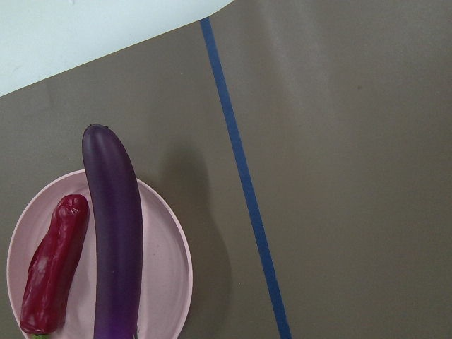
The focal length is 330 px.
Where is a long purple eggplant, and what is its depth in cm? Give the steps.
Location: (109, 169)
Edge pixels: (96, 232), (142, 229)
Size in the image = sqrt((142 - 96)**2 + (232 - 229)**2) = 46 px
Actual size ~ 3.7 cm
Distance = focal length * actual size / size in the image = 330 * 3.7 / 46 = 26.5 cm
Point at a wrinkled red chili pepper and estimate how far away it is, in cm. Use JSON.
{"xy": [55, 259], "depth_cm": 31.8}
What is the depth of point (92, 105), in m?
0.359
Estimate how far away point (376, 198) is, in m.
0.286
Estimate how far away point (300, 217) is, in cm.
30.0
